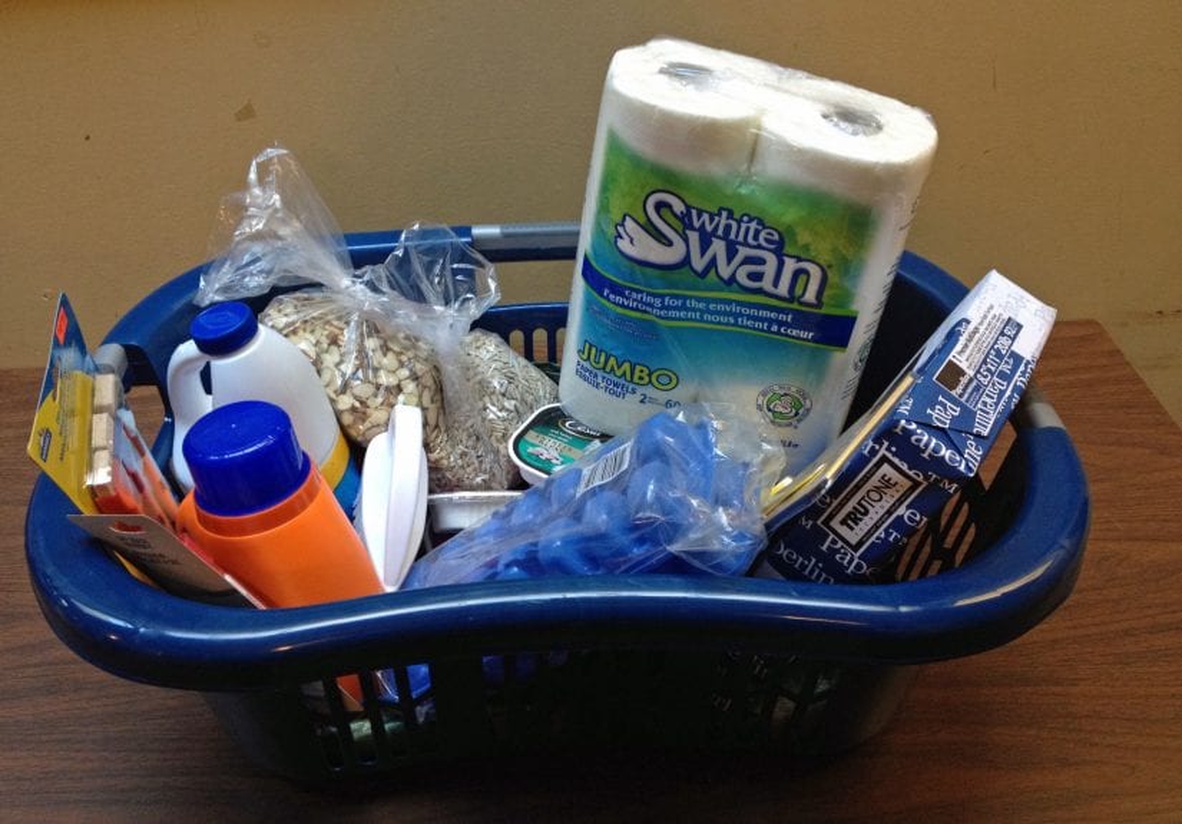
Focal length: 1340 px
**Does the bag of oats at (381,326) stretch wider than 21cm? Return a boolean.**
False

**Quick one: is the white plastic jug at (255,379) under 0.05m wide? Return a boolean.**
False

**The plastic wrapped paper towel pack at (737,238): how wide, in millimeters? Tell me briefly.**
For the plastic wrapped paper towel pack at (737,238), the width is 252mm.

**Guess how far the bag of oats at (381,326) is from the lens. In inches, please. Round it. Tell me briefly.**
From the viewpoint of this photo, the bag of oats at (381,326) is 38in away.

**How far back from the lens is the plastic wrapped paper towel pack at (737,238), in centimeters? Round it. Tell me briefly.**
The plastic wrapped paper towel pack at (737,238) sits 85cm from the camera.

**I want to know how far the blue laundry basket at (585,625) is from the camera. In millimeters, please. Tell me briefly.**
The blue laundry basket at (585,625) sits 706mm from the camera.

